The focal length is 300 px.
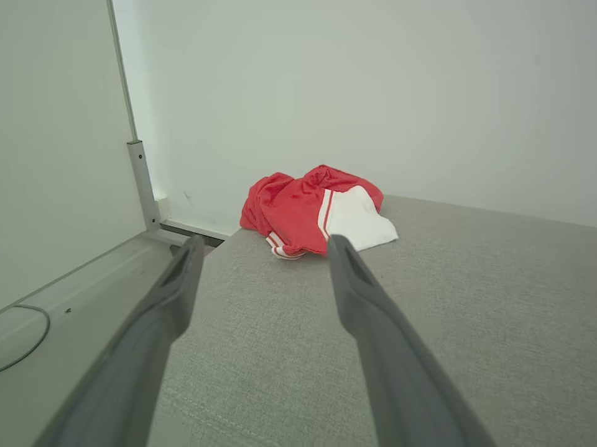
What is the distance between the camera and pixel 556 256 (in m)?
0.378

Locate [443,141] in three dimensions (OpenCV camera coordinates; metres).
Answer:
(0.305, -0.173, 0.680)

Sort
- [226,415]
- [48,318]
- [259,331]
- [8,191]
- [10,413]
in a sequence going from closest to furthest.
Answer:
[226,415] < [259,331] < [10,413] < [8,191] < [48,318]

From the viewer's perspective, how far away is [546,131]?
2.017 feet

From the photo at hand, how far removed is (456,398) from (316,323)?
240mm

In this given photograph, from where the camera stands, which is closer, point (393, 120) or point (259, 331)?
point (259, 331)

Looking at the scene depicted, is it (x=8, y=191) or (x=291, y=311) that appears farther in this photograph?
(x=8, y=191)

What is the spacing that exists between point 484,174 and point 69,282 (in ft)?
3.467

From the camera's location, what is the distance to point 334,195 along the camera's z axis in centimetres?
48.0

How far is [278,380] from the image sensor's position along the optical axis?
9.60 inches

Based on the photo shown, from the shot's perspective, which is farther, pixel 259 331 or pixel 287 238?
pixel 287 238

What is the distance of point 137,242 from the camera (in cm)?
94.8

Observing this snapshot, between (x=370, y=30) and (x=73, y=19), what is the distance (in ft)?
2.216

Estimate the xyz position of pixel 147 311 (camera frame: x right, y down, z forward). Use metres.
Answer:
(-0.037, 0.022, 0.070)

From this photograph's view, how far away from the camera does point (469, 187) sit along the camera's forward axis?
2.278ft

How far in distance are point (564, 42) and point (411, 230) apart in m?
0.464

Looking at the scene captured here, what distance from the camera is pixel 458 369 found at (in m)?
0.248

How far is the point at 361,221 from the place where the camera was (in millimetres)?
427

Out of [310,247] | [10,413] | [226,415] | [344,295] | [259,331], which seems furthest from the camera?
[10,413]

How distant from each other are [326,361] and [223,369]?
0.295 ft

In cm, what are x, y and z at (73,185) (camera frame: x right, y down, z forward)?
(-57.6, -9.9, 70.7)

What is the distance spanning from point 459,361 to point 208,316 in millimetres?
231

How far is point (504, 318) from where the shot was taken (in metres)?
0.290
